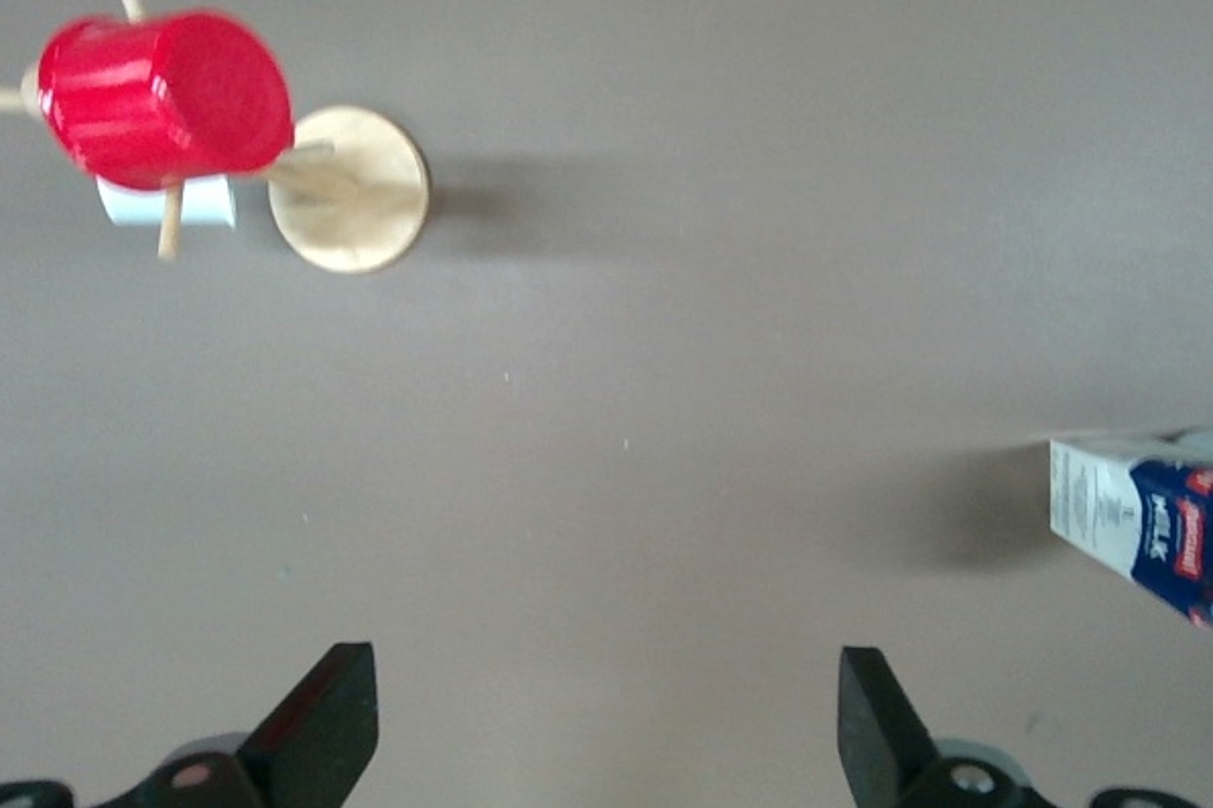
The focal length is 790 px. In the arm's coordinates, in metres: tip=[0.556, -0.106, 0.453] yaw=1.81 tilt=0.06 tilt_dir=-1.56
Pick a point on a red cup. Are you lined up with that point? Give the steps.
Red cup: at (159, 102)
Spot straight below the gripper: (679, 432)
Gap right in the image ~ -0.187 m
Gap up in the image ~ 0.170 m
Image right, in the arm's axes = (cos(yaw), sin(yaw)) = (cos(1.81), sin(1.81)) = (-0.237, 0.972)
Image up, in the arm's axes = (-sin(yaw), cos(yaw)) = (-0.972, -0.237)
Move = gap right * image right + gap up * image up = -0.187 * (-0.237, 0.972) + 0.170 * (-0.972, -0.237) = (-0.121, -0.222) m
New position = tip + move = (0.556, -0.106) + (-0.121, -0.222) = (0.435, -0.328) m
Distance to move = sqrt((-0.121)**2 + (-0.222)**2) = 0.253 m
Lined up (within 0.02 m)? 0.253 >= 0.02, so no
